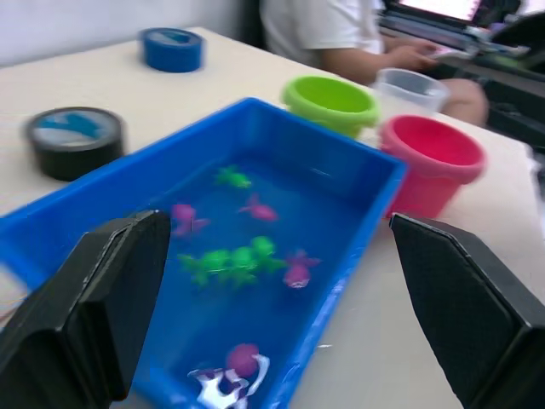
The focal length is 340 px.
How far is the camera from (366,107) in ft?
1.419

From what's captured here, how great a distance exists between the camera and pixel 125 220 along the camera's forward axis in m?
0.081

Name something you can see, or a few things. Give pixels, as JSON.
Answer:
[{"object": "clear cup", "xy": [410, 84]}]

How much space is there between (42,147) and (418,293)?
370 mm

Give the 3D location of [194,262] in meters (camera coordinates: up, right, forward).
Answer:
(-0.045, -0.063, 0.273)

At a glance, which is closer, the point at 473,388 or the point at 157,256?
the point at 473,388

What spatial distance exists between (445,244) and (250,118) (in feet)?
1.136

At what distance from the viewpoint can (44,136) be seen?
351mm

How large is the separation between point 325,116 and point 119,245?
13.44 inches

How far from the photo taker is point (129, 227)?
7.7cm

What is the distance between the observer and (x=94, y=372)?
6.2 centimetres

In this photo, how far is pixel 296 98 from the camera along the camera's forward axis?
0.390 metres

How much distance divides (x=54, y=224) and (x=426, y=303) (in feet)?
0.791

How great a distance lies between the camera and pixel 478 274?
0.215ft

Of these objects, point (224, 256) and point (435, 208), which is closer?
point (224, 256)

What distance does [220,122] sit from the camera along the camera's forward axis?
35.8 cm

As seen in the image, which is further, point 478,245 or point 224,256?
point 224,256

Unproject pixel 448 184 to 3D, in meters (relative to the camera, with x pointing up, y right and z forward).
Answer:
(0.024, 0.182, 0.340)
